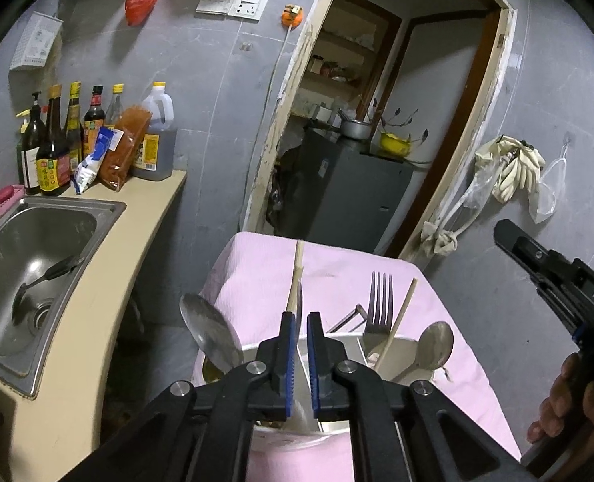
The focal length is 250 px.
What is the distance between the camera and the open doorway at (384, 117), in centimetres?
161.1 cm

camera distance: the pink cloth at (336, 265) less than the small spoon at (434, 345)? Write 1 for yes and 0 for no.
0

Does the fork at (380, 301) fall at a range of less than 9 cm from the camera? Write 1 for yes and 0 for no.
0

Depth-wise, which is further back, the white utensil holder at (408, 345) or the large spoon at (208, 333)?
The white utensil holder

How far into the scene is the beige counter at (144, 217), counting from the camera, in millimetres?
415 mm

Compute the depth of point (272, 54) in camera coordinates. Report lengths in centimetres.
50.4 cm

